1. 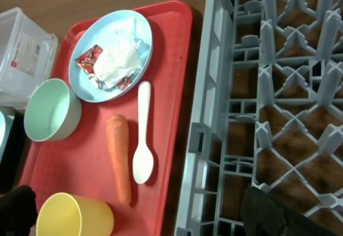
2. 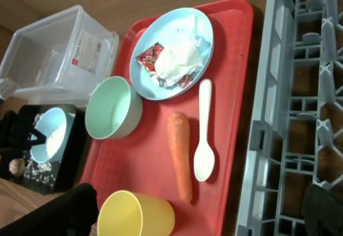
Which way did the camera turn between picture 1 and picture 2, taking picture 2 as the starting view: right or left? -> Right
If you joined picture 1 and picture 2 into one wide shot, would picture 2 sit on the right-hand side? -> No
